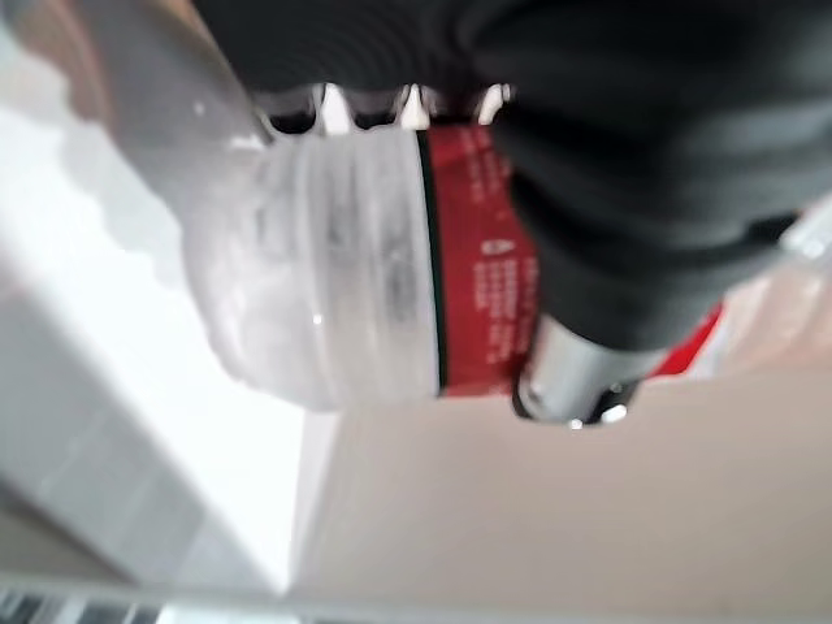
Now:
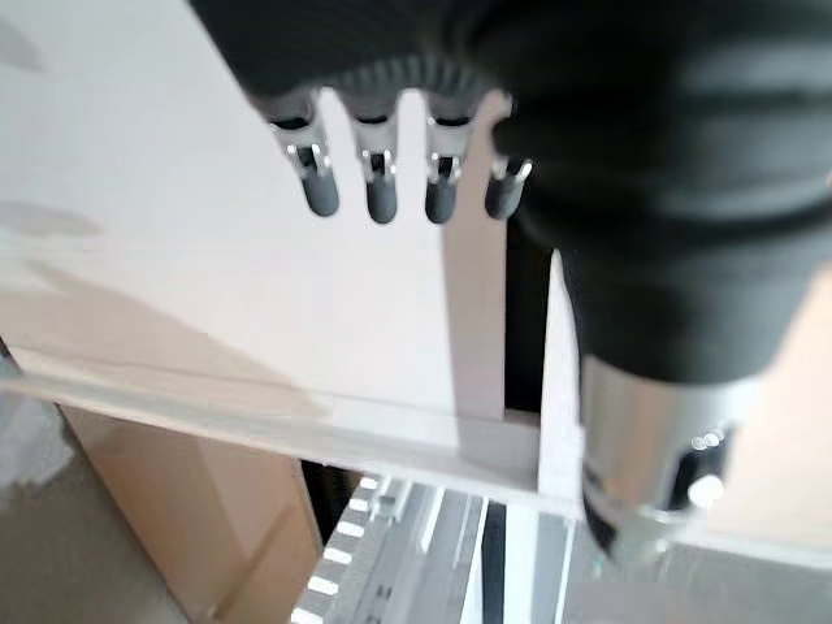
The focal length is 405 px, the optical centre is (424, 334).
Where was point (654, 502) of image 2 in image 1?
on the gripper
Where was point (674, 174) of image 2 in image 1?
on the gripper
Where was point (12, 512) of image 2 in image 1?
out of view
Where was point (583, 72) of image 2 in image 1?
on the gripper
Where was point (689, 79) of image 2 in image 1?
on the gripper
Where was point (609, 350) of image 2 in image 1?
on the gripper
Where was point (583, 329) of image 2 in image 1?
on the gripper
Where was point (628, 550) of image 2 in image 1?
moved
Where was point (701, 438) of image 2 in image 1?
on the gripper
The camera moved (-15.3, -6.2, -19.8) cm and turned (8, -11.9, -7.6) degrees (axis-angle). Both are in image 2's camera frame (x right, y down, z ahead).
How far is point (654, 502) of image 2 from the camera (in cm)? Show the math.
Match in image 1: it moves with the camera, so can't triangulate
Depth ~ 7.1 cm
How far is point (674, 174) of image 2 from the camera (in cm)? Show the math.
Match in image 1: it moves with the camera, so can't triangulate
Depth ~ 4.5 cm
